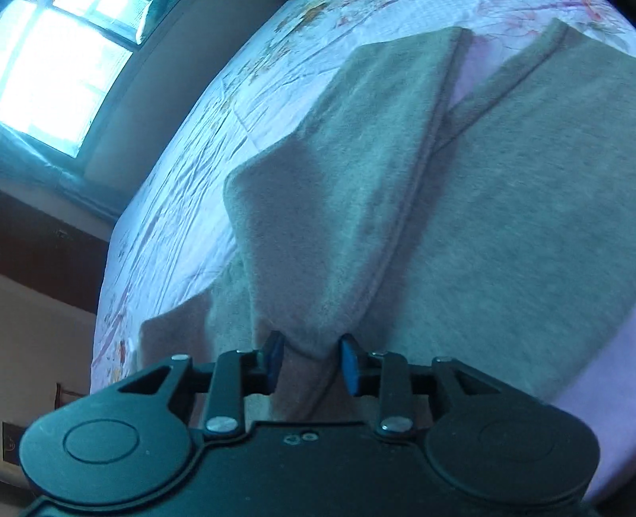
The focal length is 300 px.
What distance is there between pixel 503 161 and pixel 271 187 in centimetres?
14.1

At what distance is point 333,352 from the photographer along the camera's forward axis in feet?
0.44

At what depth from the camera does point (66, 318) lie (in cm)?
187.8

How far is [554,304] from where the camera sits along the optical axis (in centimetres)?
8.5

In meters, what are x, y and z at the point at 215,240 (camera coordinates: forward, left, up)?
(0.320, 0.108, 0.035)

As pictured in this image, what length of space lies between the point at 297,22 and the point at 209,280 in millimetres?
616

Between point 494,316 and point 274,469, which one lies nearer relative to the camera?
point 274,469

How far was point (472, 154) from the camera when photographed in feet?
0.44

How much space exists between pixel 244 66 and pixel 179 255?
583 millimetres

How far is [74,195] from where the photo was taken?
131.1 cm

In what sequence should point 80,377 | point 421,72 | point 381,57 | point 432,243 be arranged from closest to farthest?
point 432,243, point 421,72, point 381,57, point 80,377

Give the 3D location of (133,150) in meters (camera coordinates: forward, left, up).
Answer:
(1.424, 1.060, 0.719)

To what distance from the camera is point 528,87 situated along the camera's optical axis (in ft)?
0.37

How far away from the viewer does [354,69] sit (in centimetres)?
20.4

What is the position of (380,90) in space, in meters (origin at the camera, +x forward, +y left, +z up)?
(0.173, -0.048, 0.125)

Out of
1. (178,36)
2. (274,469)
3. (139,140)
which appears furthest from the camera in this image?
(139,140)

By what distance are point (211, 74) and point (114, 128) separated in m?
0.65

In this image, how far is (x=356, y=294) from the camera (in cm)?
13.7

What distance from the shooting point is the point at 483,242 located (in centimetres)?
11.6

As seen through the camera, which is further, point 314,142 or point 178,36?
point 178,36

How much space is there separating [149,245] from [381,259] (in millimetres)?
584

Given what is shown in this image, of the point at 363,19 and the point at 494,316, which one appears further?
the point at 363,19

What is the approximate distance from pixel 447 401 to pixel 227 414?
0.178ft
